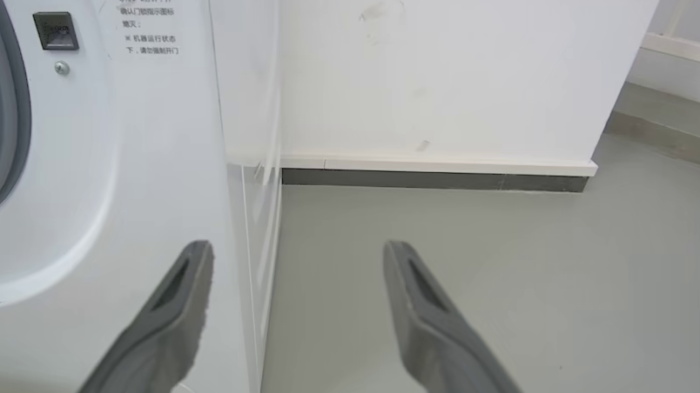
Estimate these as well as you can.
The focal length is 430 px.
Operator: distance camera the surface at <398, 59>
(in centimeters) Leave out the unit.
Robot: 86.6
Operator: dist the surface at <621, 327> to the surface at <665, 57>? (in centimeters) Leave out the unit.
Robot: 101.6
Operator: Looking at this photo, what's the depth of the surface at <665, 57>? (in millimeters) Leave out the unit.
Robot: 1369
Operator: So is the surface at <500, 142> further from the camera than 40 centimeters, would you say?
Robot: Yes
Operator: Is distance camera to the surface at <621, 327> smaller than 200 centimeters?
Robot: Yes
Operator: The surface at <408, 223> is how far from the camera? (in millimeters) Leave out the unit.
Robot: 910
